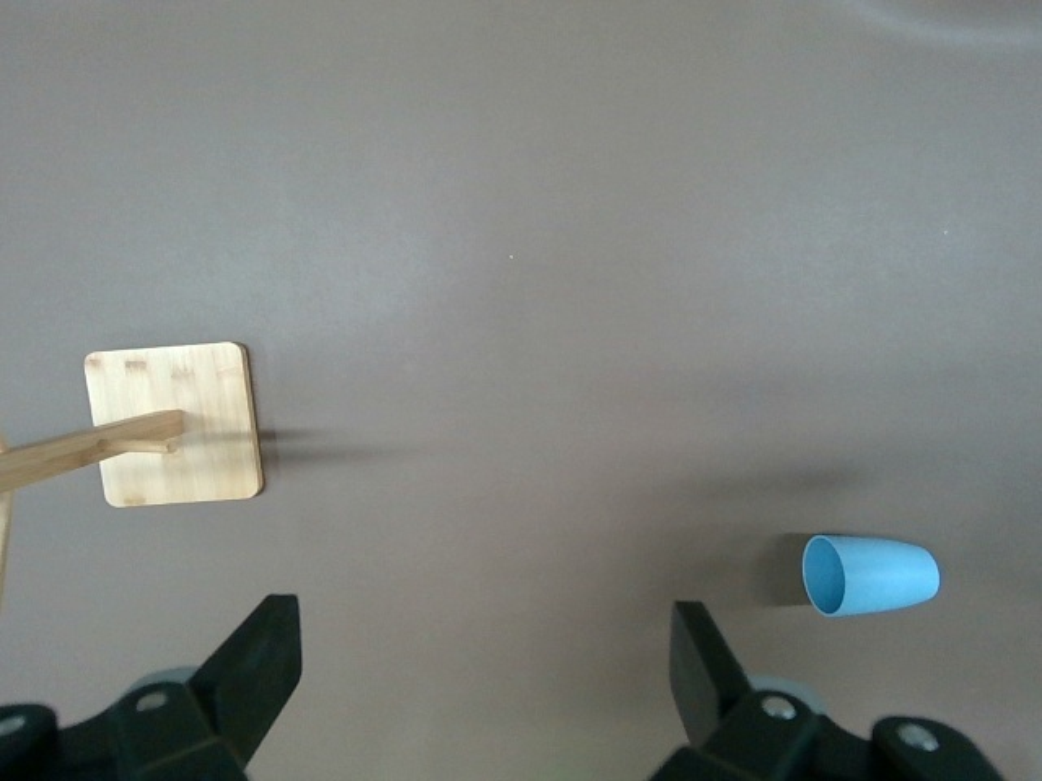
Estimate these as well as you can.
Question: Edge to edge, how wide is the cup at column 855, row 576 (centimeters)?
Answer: About 7.2 centimeters.

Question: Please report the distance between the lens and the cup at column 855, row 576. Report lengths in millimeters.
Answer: About 595 millimeters.

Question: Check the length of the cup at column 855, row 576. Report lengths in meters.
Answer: About 0.128 meters.

